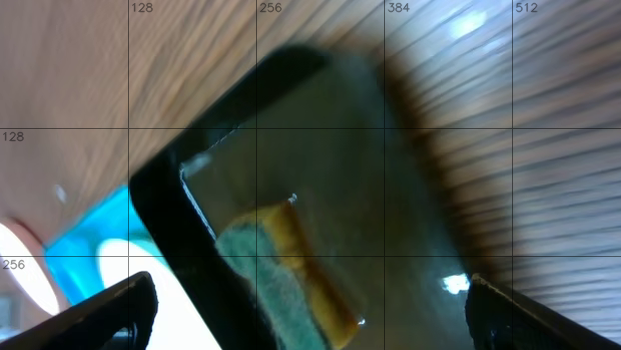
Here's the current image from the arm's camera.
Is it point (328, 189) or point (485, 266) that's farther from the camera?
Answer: point (328, 189)
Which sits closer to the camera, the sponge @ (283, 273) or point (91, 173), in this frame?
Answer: the sponge @ (283, 273)
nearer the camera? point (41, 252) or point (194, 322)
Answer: point (194, 322)
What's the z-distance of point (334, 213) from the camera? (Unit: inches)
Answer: 7.2 inches
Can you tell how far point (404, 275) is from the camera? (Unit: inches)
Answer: 6.9 inches
